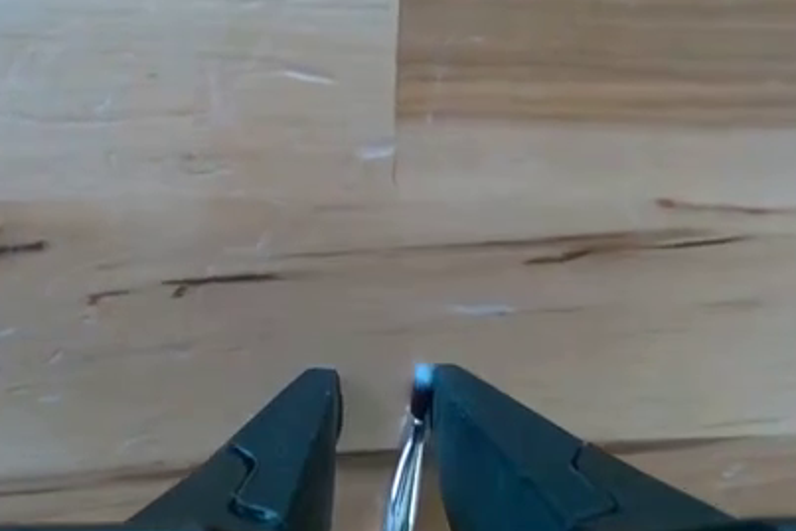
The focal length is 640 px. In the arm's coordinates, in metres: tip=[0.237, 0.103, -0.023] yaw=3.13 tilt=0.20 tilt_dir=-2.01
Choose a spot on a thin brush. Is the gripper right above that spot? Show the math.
Thin brush: pixel (398, 512)
Where the gripper would land: (394, 387)
Gap right in the image ≈ -0.001 m
Gap up in the image ≈ -0.019 m
Image right, in the arm's axes = (cos(yaw), sin(yaw)) = (cos(3.13), sin(3.13)) = (-1.000, 0.012)
Image up, in the arm's axes = (-sin(yaw), cos(yaw)) = (-0.012, -1.000)
Move = gap right × image right + gap up × image up = -0.001 × (-1.000, 0.012) + (-0.019) × (-0.012, -1.000) = (0.001, 0.019) m
Goal = tip + move = (0.237, 0.103) + (0.001, 0.019) = (0.238, 0.122) m
Distance to move = √(0.001² + 0.019²) = 0.019 m
Lined up (within 0.02 m)? 0.019 < 0.02, so yes
